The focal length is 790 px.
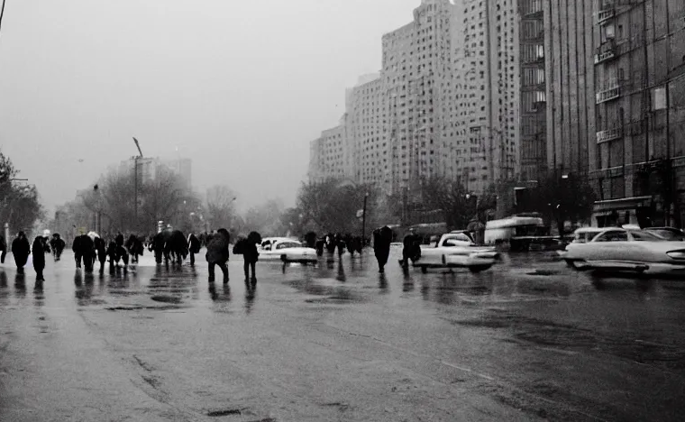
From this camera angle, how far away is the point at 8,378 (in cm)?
716

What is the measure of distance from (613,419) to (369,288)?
14.4 metres

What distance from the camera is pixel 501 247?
191 feet

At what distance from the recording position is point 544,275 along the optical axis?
24.5 m

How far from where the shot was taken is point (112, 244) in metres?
31.7

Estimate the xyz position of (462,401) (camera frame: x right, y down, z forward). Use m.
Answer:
(0.92, 1.45, 6.02)

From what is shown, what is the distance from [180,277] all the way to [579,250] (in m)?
12.4

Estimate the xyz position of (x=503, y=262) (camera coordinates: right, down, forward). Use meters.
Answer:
(7.17, 2.31, 35.15)

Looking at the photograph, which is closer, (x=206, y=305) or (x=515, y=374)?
(x=515, y=374)

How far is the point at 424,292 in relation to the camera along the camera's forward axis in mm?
17781

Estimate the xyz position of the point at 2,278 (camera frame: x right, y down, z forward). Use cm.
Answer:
(-1074, 212, 2488)

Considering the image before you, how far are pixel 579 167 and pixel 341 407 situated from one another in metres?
64.3

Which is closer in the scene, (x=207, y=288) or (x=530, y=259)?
(x=207, y=288)

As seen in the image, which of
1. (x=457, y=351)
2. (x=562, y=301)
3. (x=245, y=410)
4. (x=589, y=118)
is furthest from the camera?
(x=589, y=118)

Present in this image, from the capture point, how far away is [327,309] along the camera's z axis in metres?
13.8

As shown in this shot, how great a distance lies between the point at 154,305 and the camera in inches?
584

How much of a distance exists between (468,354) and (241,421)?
3.50 m

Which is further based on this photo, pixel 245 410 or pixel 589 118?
pixel 589 118

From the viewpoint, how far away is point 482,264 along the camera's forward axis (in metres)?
26.1

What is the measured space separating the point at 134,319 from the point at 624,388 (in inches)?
316

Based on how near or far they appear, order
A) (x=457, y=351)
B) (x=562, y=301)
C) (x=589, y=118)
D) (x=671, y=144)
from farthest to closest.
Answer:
1. (x=589, y=118)
2. (x=671, y=144)
3. (x=562, y=301)
4. (x=457, y=351)

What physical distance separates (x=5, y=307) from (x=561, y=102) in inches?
2516

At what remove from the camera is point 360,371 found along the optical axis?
7386mm
